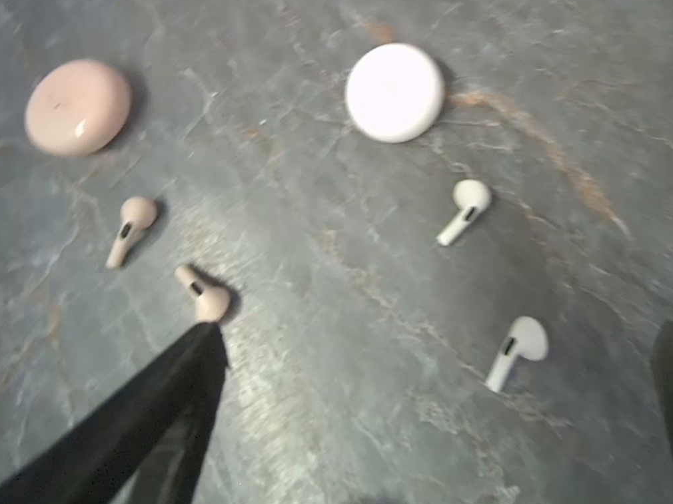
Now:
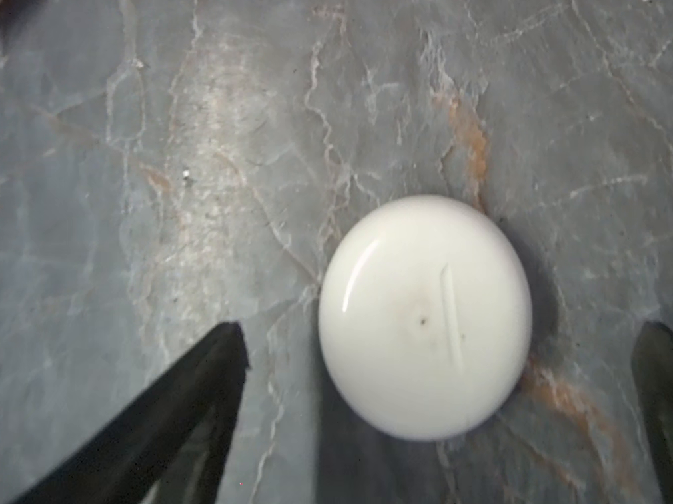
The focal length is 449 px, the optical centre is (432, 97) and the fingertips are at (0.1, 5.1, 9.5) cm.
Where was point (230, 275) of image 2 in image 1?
[307, 146]
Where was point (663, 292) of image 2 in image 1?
[489, 38]
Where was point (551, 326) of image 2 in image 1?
[452, 77]
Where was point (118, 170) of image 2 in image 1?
[230, 140]
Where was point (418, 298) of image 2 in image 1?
[384, 77]
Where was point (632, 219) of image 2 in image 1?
[461, 20]
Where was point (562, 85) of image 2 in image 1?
out of view
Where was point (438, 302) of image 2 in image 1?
[393, 81]
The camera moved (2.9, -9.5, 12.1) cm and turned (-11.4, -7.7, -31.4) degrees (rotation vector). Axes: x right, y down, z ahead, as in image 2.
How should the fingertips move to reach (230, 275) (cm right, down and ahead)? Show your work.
Match in image 1: (307, 146)
Lens distortion: small
With the camera's turn undone = (307, 146) rotated by (11.4, 7.7, 31.4) degrees = (383, 5)
Shift in y = 5 - 275 = -270 px
Pixels from centre = 5 - 97 = -92 px
Depth = (focal length × move down - pixels from centre × move ahead) / shift = (449 × (-9.5) - (-92) × 12.1) / (-270) = (-4265.5 - (-1113.2)) / (-270) = -3152.3 / (-270) = 11.7 cm
Right of the camera ≈ -5.3 cm
Down from the camera ≈ 4.3 cm
Offset = (right, down, depth) - fingertips = (-5.3, 4.3, 11.7) - (0.1, 5.1, 9.5) = (-5.4, -0.8, 2.2) cm
Would the fingertips close on that exact spot? no
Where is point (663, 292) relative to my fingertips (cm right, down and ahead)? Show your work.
Match in image 1: (489, 38)
Lens distortion: small
With the camera's turn undone = (489, 38) rotated by (11.4, 7.7, 31.4) degrees = (602, 4)
Shift in y = 4 - 292 = -288 px
Pixels from centre = 4 - 97 = -93 px
Depth = (focal length × move down - pixels from centre × move ahead) / shift = (449 × (-9.5) - (-93) × 12.1) / (-288) = (-4265.5 - (-1125.3)) / (-288) = -3140.2 / (-288) = 10.9 cm
Right of the camera ≈ 5.6 cm
Down from the camera ≈ 4.4 cm
Offset = (right, down, depth) - fingertips = (5.6, 4.4, 10.9) - (0.1, 5.1, 9.5) = (5.5, -0.7, 1.4) cm
Would the fingertips close on that exact spot? no
